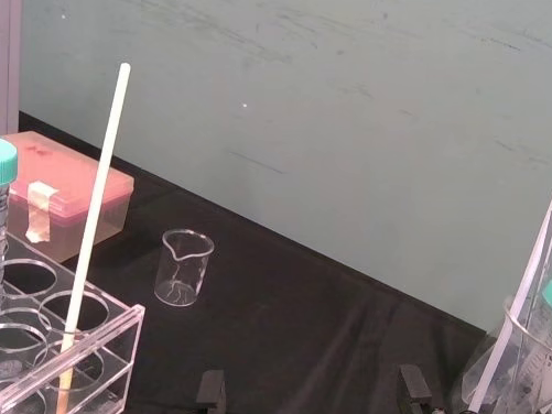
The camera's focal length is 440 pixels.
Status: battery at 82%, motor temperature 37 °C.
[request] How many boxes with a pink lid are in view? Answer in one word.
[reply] One
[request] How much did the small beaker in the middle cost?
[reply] Can't tell from the photo.
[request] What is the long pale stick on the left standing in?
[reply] It is standing in a clear rack with round holes.
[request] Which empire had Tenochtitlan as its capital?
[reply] Tenochtitlan was the capital of the Aztec Empire.
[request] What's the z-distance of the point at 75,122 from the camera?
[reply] 91.1cm
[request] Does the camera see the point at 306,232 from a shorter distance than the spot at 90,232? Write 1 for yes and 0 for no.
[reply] 0
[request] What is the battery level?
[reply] The battery is at 82%.
